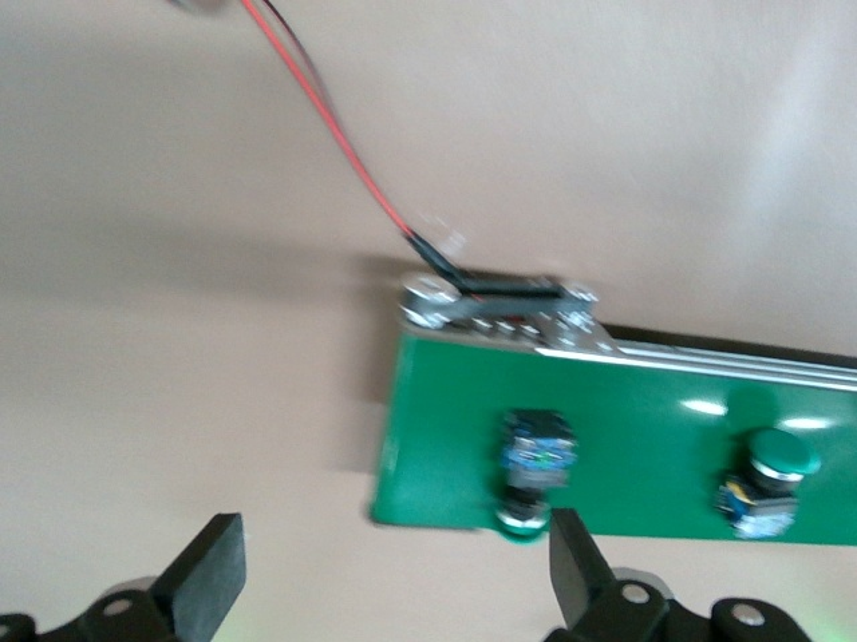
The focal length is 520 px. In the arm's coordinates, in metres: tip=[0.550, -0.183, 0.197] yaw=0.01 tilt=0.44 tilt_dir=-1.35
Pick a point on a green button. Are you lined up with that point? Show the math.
Green button: at (778, 448)
Where the gripper would land: (384, 268)
Offset right in the picture ≈ 0.258 m
Offset up in the picture ≈ -0.114 m
Picture right, in the arm's axes = (cos(yaw), sin(yaw)) = (cos(0.01), sin(0.01)) = (1.000, 0.010)
Picture up, in the arm's axes = (-sin(yaw), cos(yaw)) = (-0.010, 1.000)
Move = offset right * picture right + offset up * picture up = 0.258 * (1.000, 0.010) + (-0.114) * (-0.010, 1.000) = (0.259, -0.111) m
New position = tip + move = (0.550, -0.183) + (0.259, -0.111) = (0.809, -0.294) m
Distance to move = sqrt(0.259^2 + (-0.111)^2) = 0.282 m
Lined up (within 0.02 m)? 0.282 >= 0.02, so no
